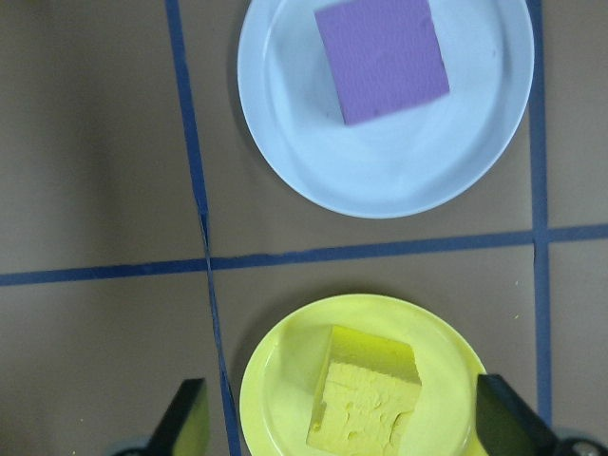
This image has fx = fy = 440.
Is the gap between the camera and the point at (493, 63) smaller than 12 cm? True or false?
False.
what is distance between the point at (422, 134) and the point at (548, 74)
Approximately 9.0 cm.
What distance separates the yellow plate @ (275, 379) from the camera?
Approximately 33.7 cm.
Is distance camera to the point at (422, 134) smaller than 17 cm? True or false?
False.
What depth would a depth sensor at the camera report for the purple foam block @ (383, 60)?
Approximately 23.5 cm.
